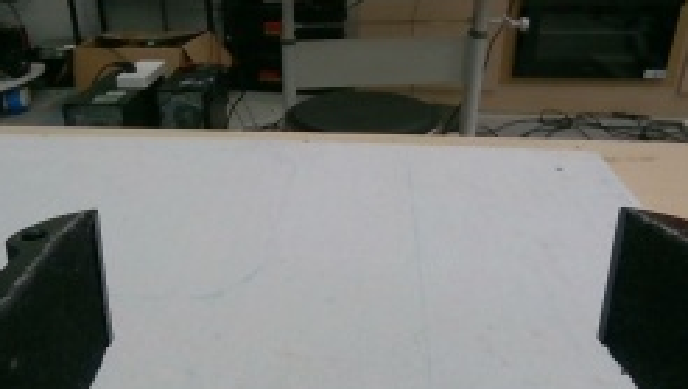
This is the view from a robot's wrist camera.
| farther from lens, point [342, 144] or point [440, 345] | point [342, 144] |
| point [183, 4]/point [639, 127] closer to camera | point [639, 127] |
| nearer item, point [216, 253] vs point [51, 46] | point [216, 253] |
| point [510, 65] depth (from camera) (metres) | 2.6 |
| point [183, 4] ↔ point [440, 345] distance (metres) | 3.2 |
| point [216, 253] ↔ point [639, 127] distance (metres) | 2.5 |
